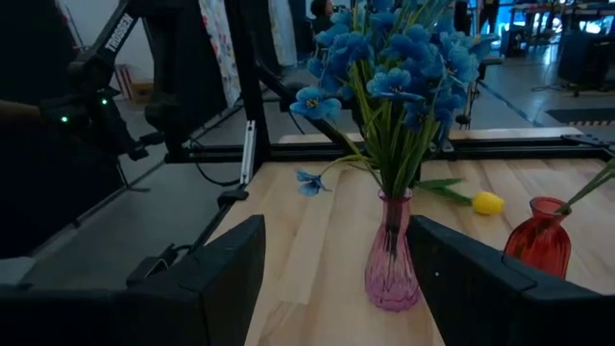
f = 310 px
<question>What's the planar correction from the current tool axis to the pink vase @ [391, 284]? No need to be exact.</question>
<answer>right: 8 cm, then down: 18 cm</answer>
<question>What left/right and up/down correction puts the red vase @ [539, 240] dead ahead of the jaws? No need to be exact.</question>
<answer>right: 24 cm, then down: 13 cm</answer>
<question>Robot, how far forward along the gripper's axis is the pink vase @ [391, 284] from your fingertips? No need to be exact.</question>
<answer>19 cm</answer>
<question>Along the gripper's forward direction, how far do the fingertips have left to the red vase @ [539, 240]? No need to be exact.</question>
<answer>19 cm</answer>
